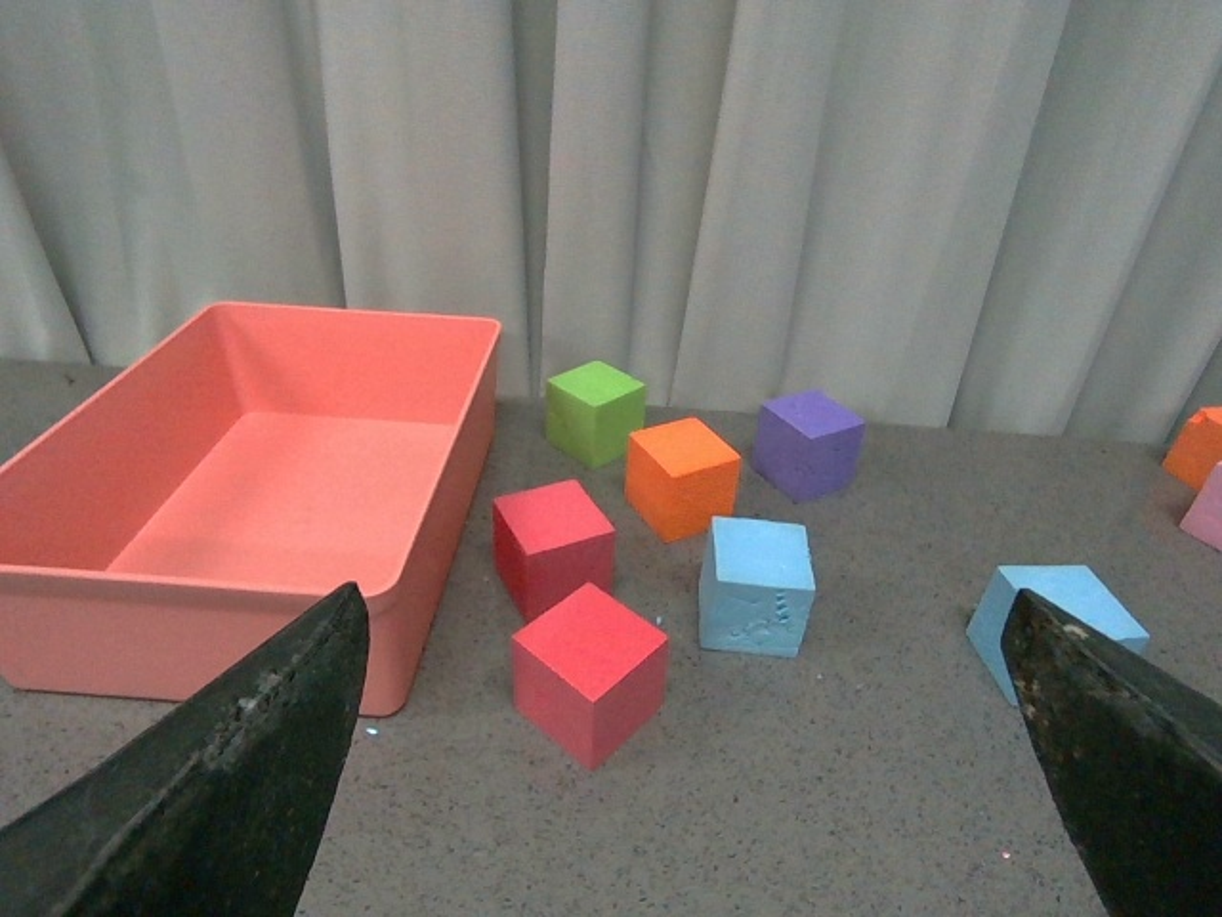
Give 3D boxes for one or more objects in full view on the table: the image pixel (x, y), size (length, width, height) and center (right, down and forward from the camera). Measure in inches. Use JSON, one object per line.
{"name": "pink cube", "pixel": [589, 671], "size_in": [2.4, 2.4, 2.3], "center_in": [-0.4, 4.7, 15.9]}

